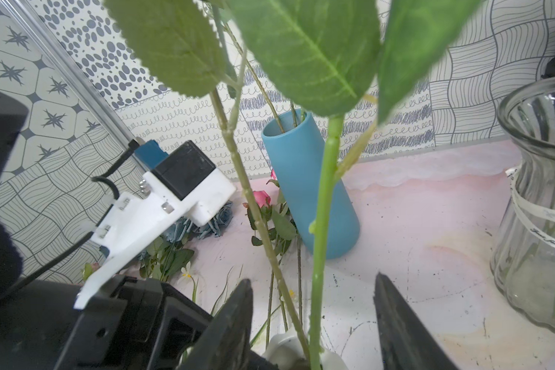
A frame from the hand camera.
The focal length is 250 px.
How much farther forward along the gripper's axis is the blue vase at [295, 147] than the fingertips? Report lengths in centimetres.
21.0 centimetres
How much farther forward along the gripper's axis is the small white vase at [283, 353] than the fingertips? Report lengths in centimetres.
2.3 centimetres
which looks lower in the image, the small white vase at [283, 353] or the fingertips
The small white vase at [283, 353]
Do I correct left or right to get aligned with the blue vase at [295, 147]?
Left
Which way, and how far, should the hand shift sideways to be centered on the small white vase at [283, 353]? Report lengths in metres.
0.018 metres to the left
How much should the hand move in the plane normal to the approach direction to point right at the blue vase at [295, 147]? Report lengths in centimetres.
2.0 centimetres to the left, 4.7 centimetres down
